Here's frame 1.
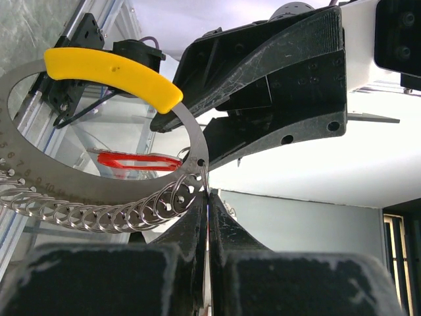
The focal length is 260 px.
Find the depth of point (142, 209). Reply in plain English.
Point (142, 209) is at a depth of 0.143m.

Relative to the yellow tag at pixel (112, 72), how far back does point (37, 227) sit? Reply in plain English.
Measured from the camera, point (37, 227) sits behind the yellow tag at pixel (112, 72) by 0.286m.

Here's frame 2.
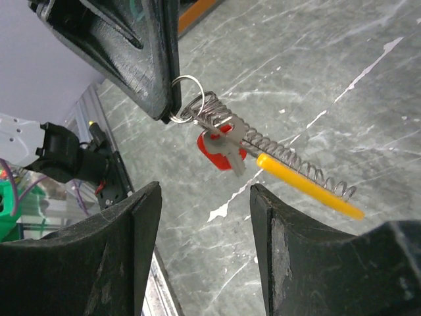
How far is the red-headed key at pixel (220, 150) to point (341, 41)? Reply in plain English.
The 3D distance between the red-headed key at pixel (220, 150) and point (341, 41) comes to 0.287m.

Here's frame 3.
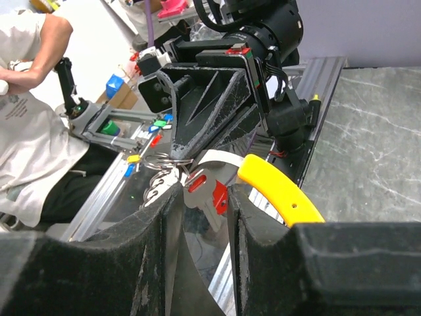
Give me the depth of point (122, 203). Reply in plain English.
The distance between the lens and point (122, 203) is 0.720m.

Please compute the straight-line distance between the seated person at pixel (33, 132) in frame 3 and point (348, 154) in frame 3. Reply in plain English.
distance from the seated person at pixel (33, 132) in frame 3 to point (348, 154) in frame 3 is roughly 0.969m

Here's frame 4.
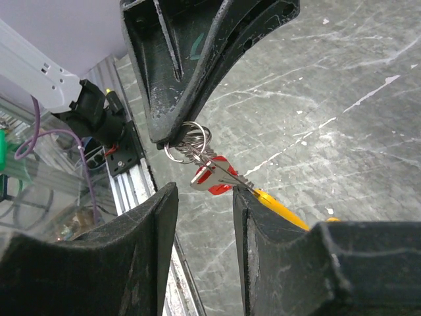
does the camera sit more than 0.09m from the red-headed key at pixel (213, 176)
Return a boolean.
True

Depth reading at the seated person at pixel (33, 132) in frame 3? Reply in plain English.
Looking through the camera, the seated person at pixel (33, 132) in frame 3 is about 0.880m away.

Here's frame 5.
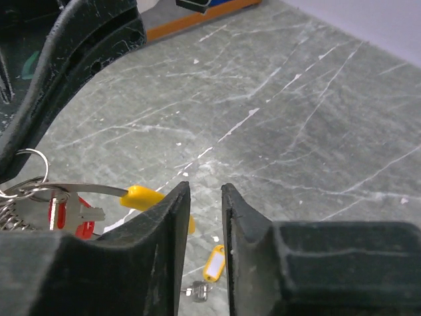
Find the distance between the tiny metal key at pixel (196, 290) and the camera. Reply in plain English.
The tiny metal key at pixel (196, 290) appears at a camera distance of 0.330m.

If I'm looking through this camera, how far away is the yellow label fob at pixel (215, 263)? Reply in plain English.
The distance from the camera to the yellow label fob at pixel (215, 263) is 0.341m.

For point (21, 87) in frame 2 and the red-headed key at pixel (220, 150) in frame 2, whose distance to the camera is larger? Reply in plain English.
Of point (21, 87) in frame 2 and the red-headed key at pixel (220, 150) in frame 2, the one farther from the camera is point (21, 87) in frame 2.

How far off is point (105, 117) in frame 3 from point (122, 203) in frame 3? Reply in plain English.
Measured in 3D, the distance from point (122, 203) in frame 3 to point (105, 117) in frame 3 is 0.413m.

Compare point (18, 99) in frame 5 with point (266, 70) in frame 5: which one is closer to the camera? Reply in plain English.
From the camera's viewpoint, the closer of point (18, 99) in frame 5 and point (266, 70) in frame 5 is point (18, 99) in frame 5.

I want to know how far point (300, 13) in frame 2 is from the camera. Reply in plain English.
Point (300, 13) in frame 2 has a depth from the camera of 0.379m.

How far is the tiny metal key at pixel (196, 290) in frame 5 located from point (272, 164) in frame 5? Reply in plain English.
In the real scene, the tiny metal key at pixel (196, 290) in frame 5 and point (272, 164) in frame 5 are separated by 0.208m, point to point.

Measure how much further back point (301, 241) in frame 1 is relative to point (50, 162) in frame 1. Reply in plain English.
Taking point (50, 162) in frame 1 as the reference, point (301, 241) in frame 1 is farther away by 2.476m.

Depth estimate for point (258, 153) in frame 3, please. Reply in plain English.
The estimated depth of point (258, 153) in frame 3 from the camera is 0.621m.

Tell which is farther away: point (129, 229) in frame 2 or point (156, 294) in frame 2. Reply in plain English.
Of point (129, 229) in frame 2 and point (156, 294) in frame 2, the more distant from the viewpoint is point (156, 294) in frame 2.

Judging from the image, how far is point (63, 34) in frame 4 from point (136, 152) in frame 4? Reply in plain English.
The actual distance between point (63, 34) in frame 4 and point (136, 152) in frame 4 is close to 0.393m.

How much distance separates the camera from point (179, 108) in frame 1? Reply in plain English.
Point (179, 108) in frame 1 appears at a camera distance of 0.137m.

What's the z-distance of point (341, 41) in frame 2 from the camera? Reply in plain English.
Point (341, 41) in frame 2 lies at roughly 0.329m from the camera.

